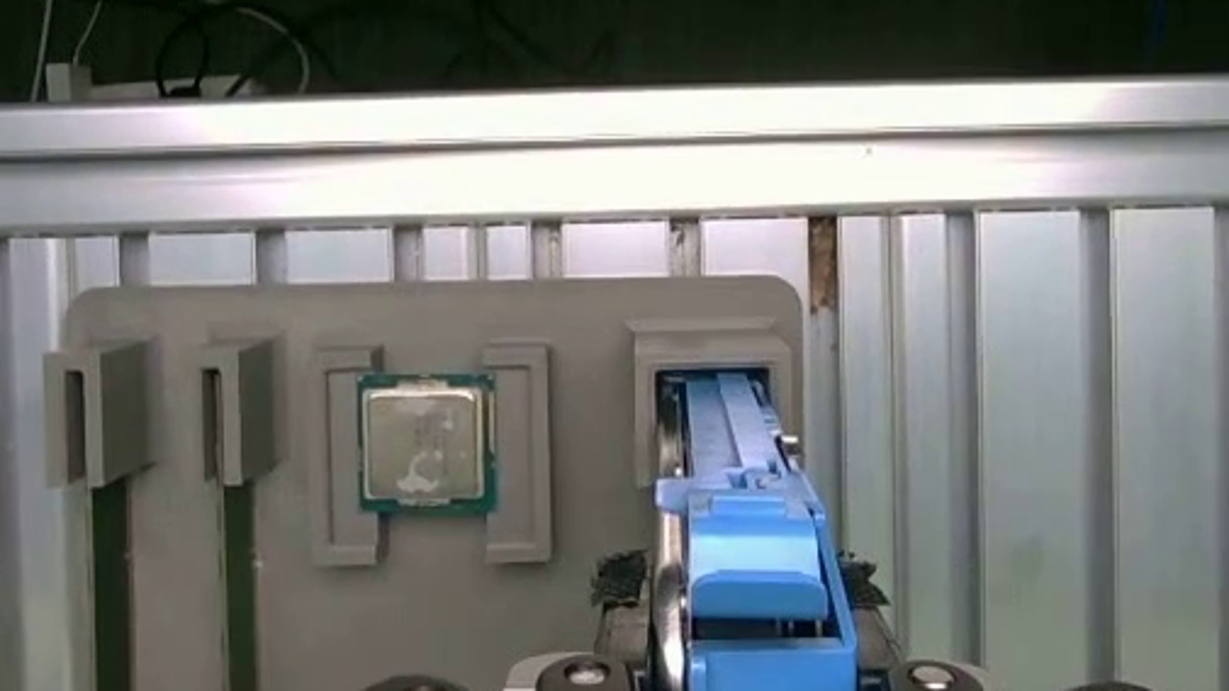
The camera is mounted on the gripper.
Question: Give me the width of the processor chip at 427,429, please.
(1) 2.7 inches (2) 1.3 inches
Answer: 2

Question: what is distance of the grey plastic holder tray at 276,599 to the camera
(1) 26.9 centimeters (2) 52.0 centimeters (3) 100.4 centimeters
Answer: 1

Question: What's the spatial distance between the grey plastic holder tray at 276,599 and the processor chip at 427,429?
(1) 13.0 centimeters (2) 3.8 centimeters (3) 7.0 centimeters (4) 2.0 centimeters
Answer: 3

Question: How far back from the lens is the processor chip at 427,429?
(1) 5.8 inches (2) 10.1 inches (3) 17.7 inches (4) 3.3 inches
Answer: 2

